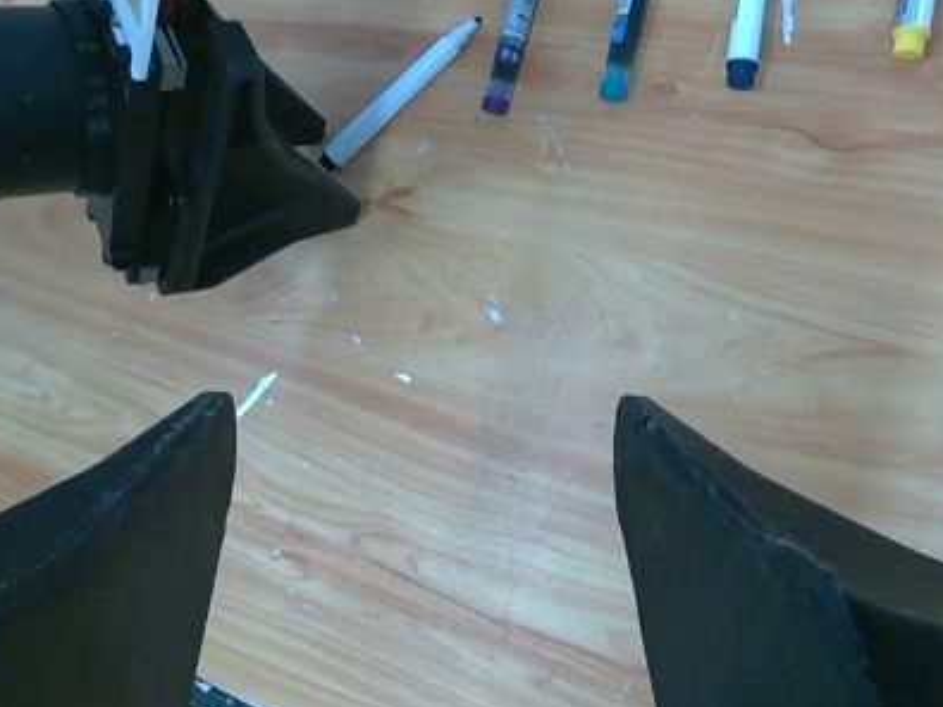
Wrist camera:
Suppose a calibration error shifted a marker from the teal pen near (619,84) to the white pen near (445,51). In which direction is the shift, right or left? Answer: left
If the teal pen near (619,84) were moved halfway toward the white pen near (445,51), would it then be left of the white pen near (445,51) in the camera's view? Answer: no
